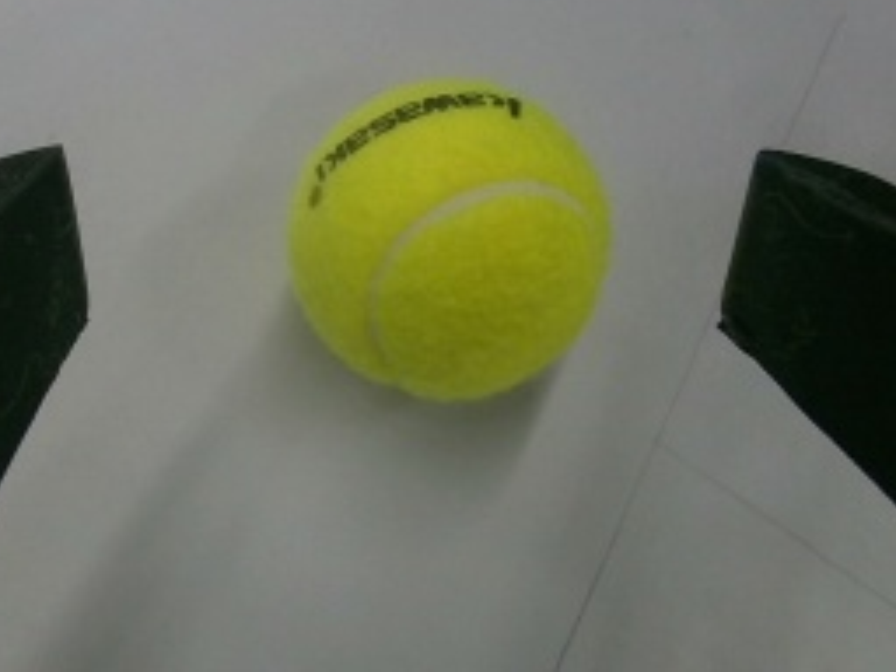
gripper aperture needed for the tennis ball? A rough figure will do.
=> 62 millimeters
